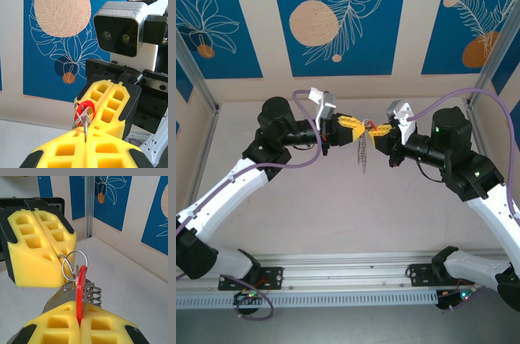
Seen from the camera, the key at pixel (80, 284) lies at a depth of 0.069 m.
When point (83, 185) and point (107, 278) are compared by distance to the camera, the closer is point (107, 278).
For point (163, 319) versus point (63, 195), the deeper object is point (63, 195).
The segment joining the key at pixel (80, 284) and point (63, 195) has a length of 0.787 m.
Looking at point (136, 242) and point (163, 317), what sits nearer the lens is point (163, 317).
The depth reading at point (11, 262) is 0.089 m.
